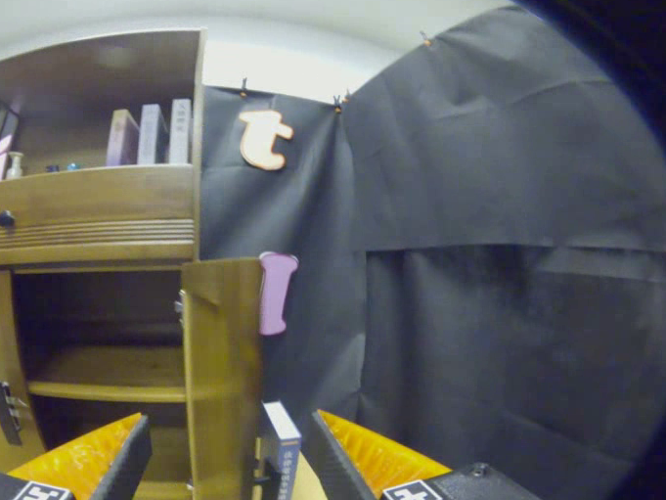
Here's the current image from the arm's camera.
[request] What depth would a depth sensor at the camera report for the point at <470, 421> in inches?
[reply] 24.4
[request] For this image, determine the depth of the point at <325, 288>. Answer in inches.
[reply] 43.6
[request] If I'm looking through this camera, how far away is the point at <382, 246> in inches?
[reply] 40.3
